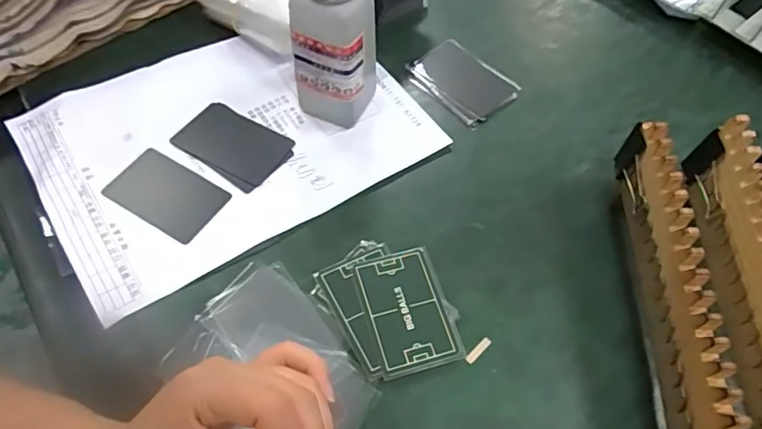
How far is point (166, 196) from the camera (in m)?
0.387
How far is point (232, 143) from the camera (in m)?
0.413
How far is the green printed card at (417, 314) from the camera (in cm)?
35.1
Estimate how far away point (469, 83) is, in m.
0.454
